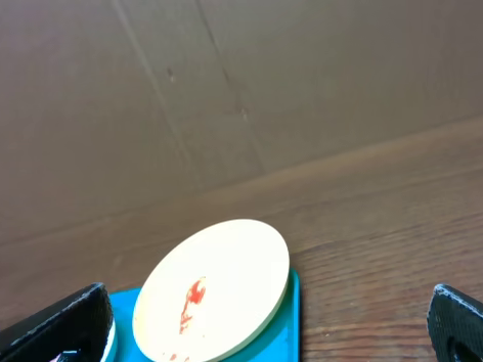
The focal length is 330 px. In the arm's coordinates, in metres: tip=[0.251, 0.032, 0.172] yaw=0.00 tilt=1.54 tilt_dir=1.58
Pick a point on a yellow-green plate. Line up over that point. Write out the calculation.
Yellow-green plate: pixel (215, 286)
Where the gripper would land: below the image
Gap right in the image ≈ -0.129 m
Gap up in the image ≈ 0.221 m
Image right, in the arm's axes = (cos(yaw), sin(yaw)) = (cos(0.00), sin(0.00)) = (1.000, 0.000)
Image up, in the arm's axes = (-sin(yaw), cos(yaw)) = (0.000, 1.000)
Move = gap right × image right + gap up × image up = -0.129 × (1.000, 0.000) + 0.221 × (0.000, 1.000) = (-0.129, 0.221) m
Goal = tip + move = (0.251, 0.032) + (-0.129, 0.221) = (0.122, 0.253) m
Length of the move = √((-0.129)² + 0.221²) = 0.256 m
Lined up already (within 0.02 m)? 0.256 ≥ 0.02, so no
